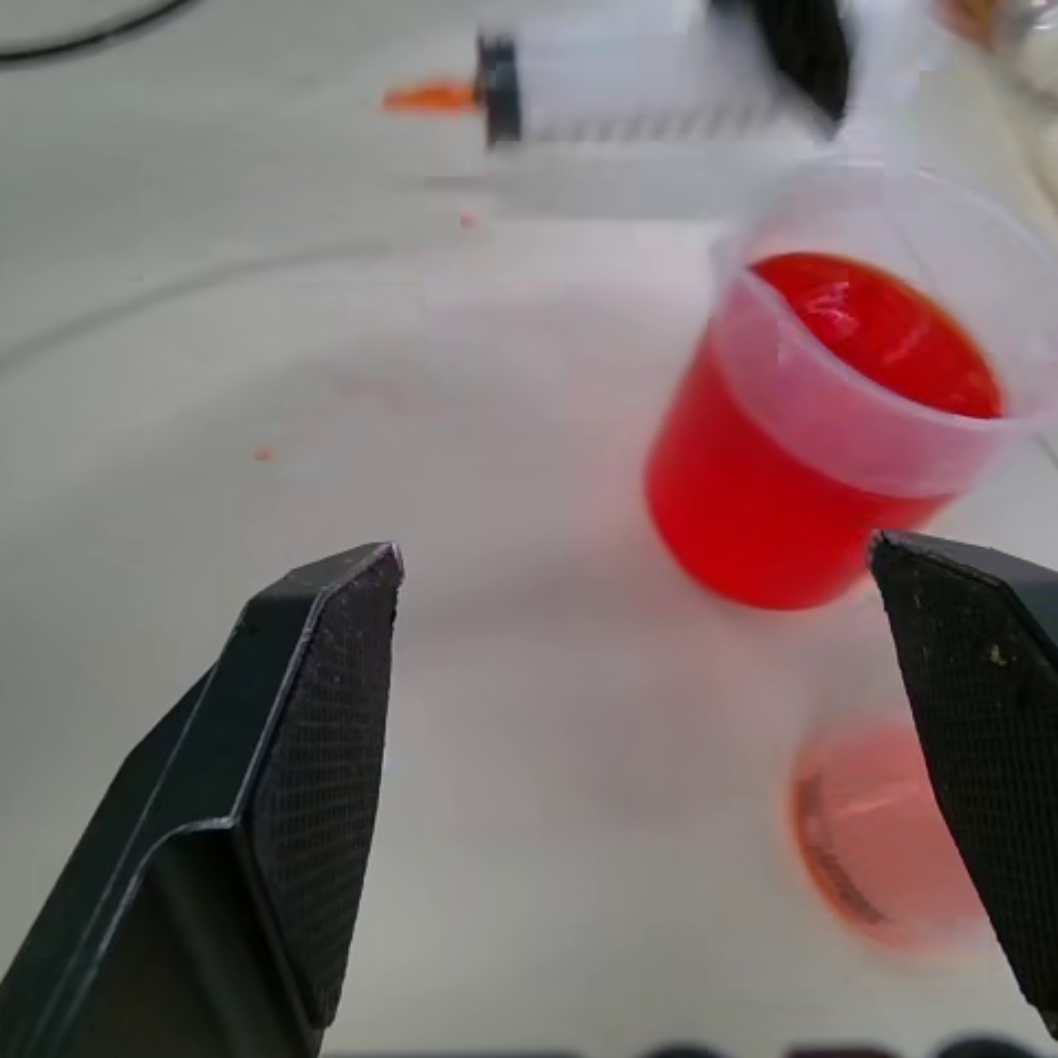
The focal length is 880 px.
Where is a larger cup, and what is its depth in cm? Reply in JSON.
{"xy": [783, 457], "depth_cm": 22.7}
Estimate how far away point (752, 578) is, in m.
0.260
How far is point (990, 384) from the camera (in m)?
0.241
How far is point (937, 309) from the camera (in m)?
0.255
